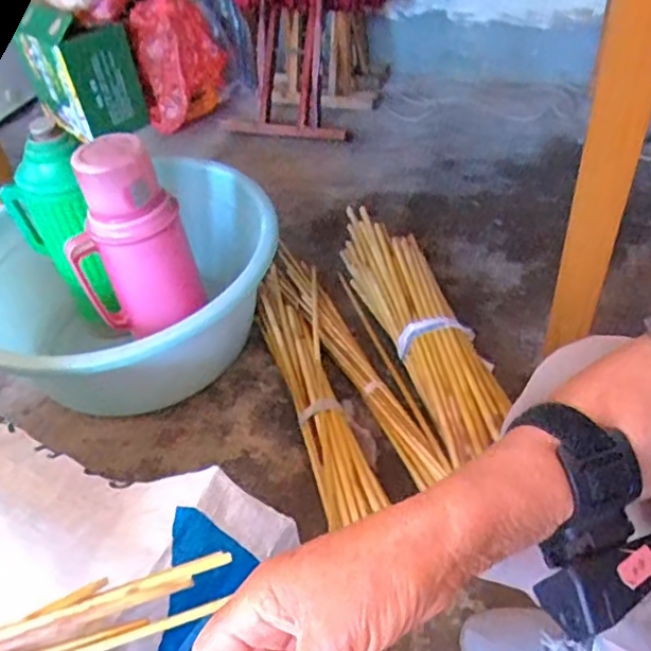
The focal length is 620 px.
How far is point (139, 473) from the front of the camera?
0.840 m

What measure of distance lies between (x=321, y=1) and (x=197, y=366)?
2.890 ft

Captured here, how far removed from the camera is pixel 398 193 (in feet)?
4.002

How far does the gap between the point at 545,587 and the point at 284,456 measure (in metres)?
0.576

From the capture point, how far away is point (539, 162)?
117.5cm

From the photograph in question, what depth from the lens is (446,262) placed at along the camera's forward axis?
104.6 centimetres

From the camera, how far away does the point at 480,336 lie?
3.139ft

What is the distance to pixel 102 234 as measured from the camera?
0.761 metres

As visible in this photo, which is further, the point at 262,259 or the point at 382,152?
the point at 382,152

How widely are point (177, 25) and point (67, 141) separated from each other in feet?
2.107

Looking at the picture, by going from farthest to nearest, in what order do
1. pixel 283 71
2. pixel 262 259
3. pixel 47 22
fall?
1. pixel 283 71
2. pixel 47 22
3. pixel 262 259

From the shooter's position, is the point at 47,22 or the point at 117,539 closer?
the point at 117,539

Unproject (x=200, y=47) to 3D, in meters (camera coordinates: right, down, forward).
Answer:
(-0.277, -0.619, 1.391)

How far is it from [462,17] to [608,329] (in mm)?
804

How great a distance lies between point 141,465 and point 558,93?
3.579ft

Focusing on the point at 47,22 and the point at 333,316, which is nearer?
the point at 333,316

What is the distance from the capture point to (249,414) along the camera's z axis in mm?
893

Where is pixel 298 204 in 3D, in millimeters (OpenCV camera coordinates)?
(-57, -256, 1317)

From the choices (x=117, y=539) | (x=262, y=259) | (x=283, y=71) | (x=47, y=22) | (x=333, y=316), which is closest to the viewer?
(x=117, y=539)

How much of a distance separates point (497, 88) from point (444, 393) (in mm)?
823

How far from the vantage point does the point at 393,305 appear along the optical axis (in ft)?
3.052

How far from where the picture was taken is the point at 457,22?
4.464ft

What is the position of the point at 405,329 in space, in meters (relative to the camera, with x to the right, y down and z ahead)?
(0.114, 0.005, 0.889)
